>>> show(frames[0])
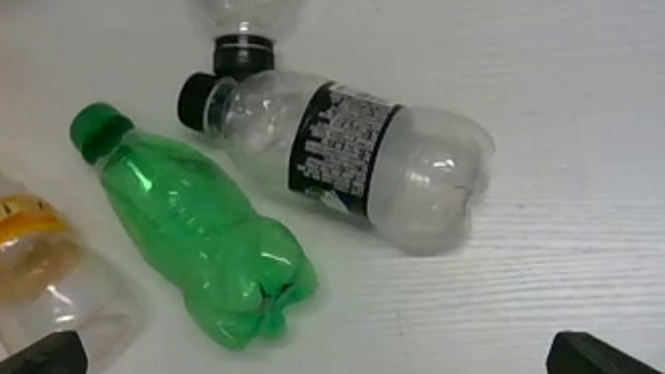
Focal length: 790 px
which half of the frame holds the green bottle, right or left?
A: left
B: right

A

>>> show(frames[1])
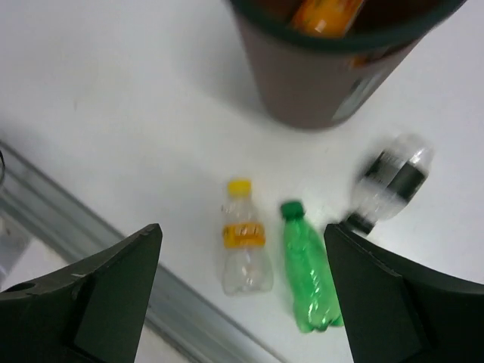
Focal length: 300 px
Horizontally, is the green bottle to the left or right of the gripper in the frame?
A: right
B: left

A

